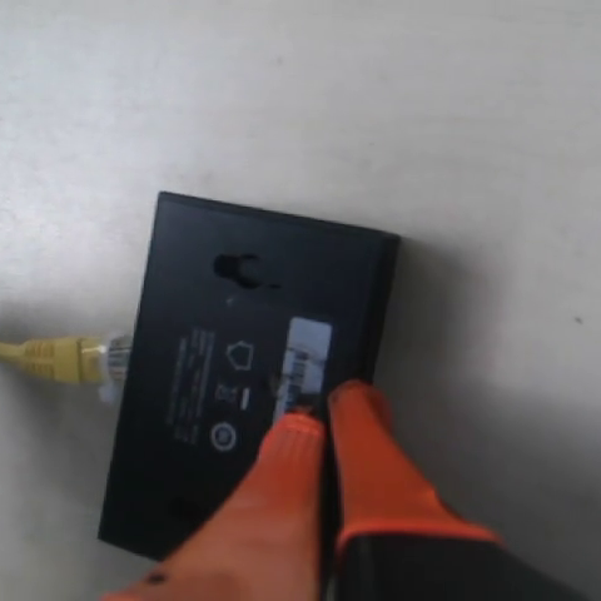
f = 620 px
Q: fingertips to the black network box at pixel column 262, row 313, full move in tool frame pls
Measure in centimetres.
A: 1.4 cm left; 2.3 cm up; 1.4 cm forward
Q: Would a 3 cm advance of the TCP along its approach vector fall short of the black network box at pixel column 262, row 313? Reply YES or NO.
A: NO
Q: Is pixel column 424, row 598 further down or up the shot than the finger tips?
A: down
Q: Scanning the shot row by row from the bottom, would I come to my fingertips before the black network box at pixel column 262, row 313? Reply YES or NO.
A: YES
